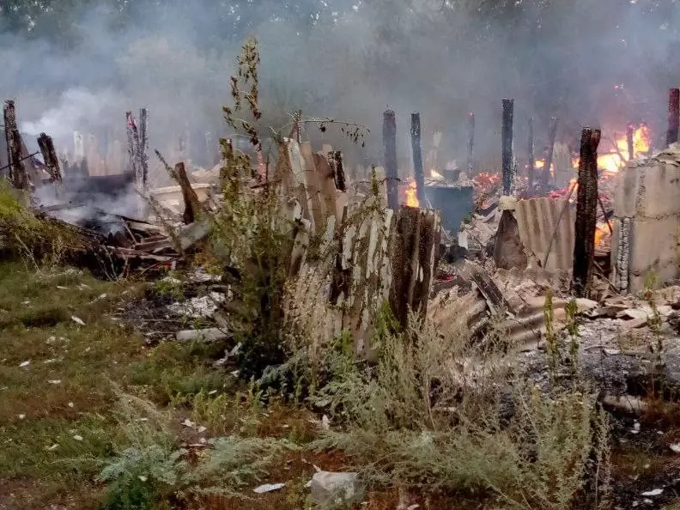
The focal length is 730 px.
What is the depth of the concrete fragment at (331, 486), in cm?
401.6
